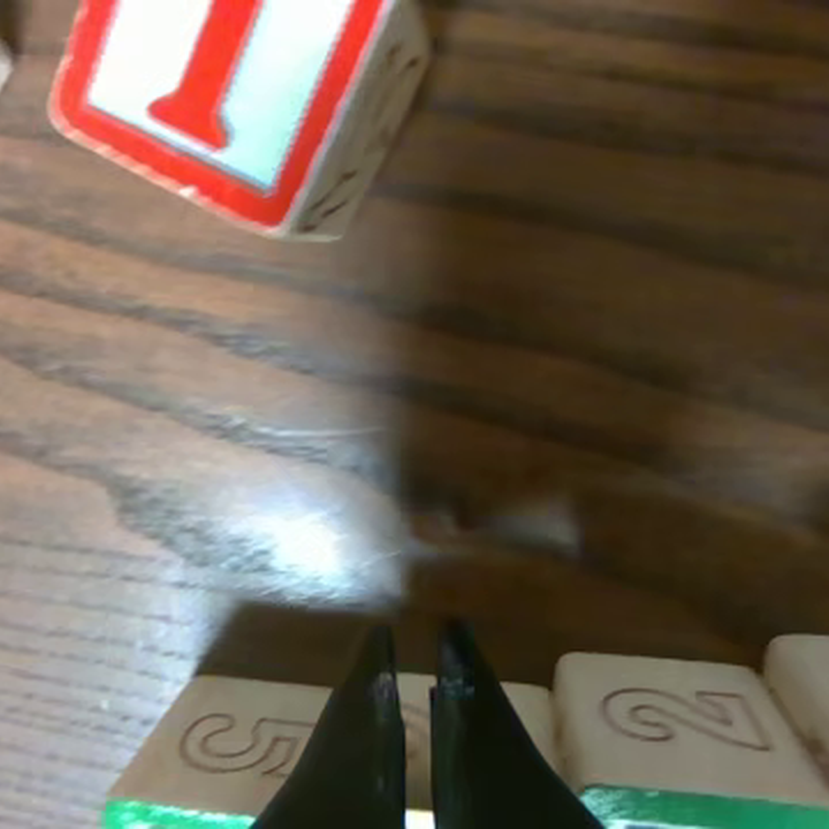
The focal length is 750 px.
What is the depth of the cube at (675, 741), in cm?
9.1
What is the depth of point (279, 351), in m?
0.11
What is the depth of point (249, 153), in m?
0.08
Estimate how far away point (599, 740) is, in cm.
9.4
